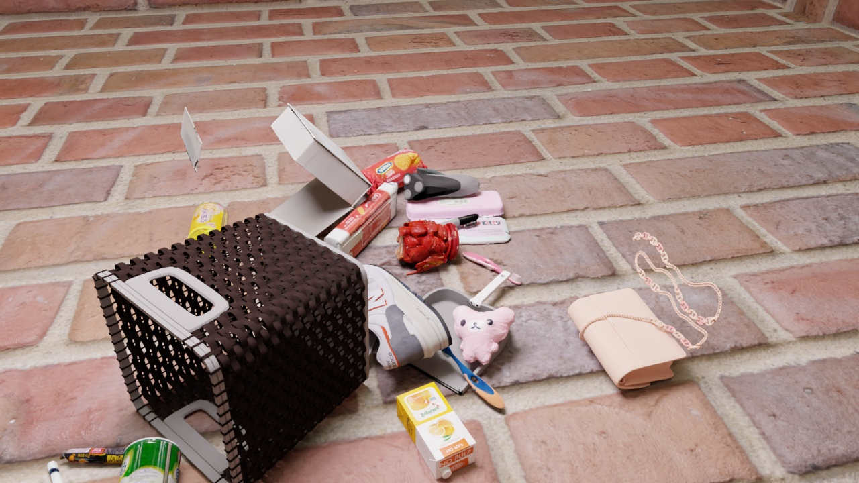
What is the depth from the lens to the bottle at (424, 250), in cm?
113.6
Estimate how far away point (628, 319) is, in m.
0.861
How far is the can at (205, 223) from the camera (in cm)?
118.8
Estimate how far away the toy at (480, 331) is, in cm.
93.4
